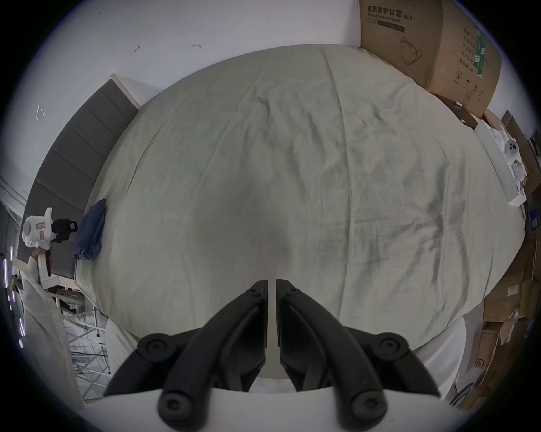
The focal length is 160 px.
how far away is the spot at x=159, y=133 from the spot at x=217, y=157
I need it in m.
Roughly 0.304 m in a straight line.
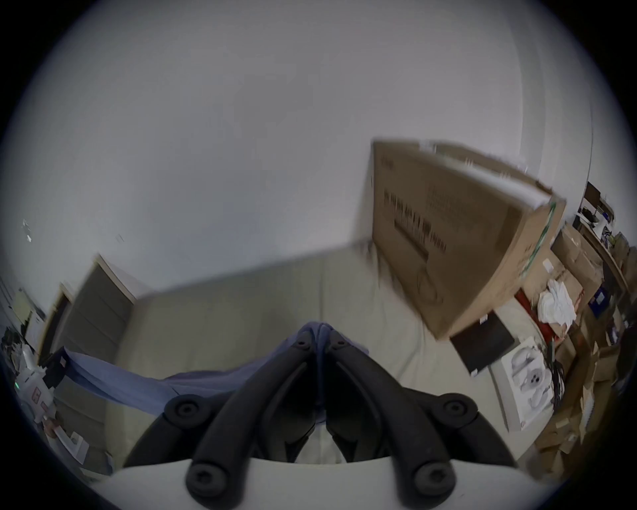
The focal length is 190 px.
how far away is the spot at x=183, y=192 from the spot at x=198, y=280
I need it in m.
Roughly 0.452 m in a straight line.
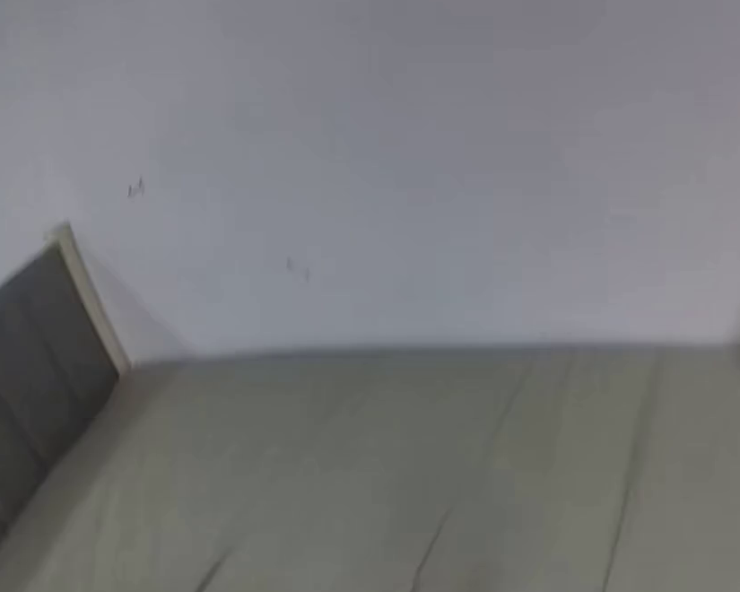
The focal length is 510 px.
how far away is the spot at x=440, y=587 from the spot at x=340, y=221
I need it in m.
Roughly 0.618 m in a straight line.
